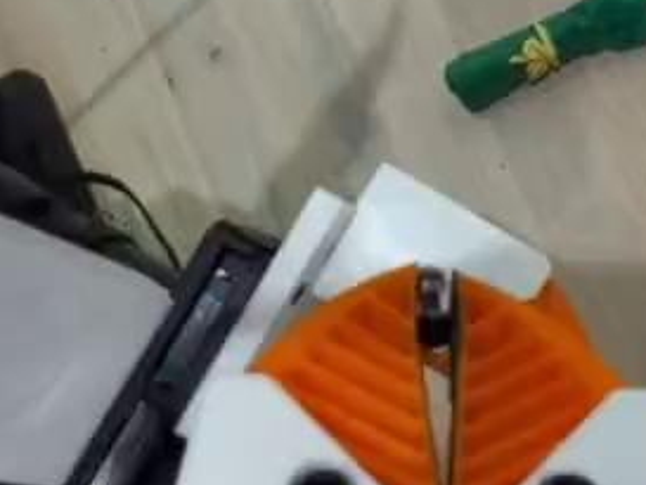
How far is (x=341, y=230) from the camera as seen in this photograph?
21.8 cm

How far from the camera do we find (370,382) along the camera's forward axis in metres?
0.140

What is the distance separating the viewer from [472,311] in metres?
0.160

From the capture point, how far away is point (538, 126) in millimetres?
383

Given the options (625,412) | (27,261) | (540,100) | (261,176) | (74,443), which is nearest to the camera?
(625,412)

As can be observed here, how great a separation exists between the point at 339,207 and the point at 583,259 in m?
0.196

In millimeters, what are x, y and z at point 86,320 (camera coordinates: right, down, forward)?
(-55, 19, 212)

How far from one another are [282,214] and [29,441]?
216mm

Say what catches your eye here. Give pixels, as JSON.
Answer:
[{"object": "screw", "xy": [431, 306]}]

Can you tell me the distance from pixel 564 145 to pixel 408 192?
0.183 meters

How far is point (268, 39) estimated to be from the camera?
42.1 cm

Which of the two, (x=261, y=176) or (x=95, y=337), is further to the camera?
(x=261, y=176)

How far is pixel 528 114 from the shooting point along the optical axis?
1.260 feet

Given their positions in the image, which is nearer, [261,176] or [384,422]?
[384,422]

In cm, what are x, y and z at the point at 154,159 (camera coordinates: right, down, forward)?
(-8.1, -4.0, 43.6)

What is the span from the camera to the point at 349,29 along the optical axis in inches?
16.13

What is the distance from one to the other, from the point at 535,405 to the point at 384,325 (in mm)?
34

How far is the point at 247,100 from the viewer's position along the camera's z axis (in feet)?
1.388
